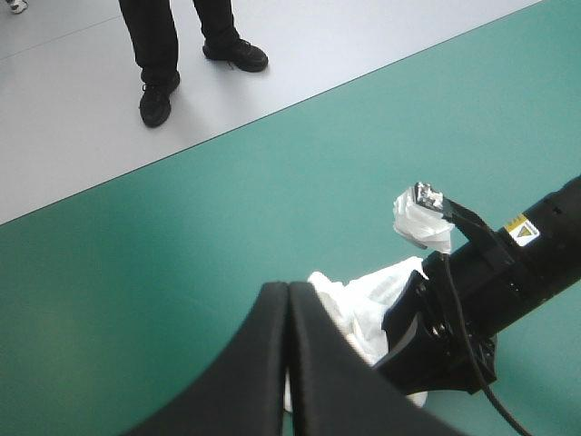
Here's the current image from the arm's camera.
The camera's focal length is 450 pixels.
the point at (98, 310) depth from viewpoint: 52.6cm
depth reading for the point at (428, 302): 34.2cm
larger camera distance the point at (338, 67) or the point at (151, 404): The point at (338, 67)
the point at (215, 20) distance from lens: 167.7cm
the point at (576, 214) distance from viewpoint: 29.4cm
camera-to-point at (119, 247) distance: 56.8cm
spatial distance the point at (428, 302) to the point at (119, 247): 39.0cm
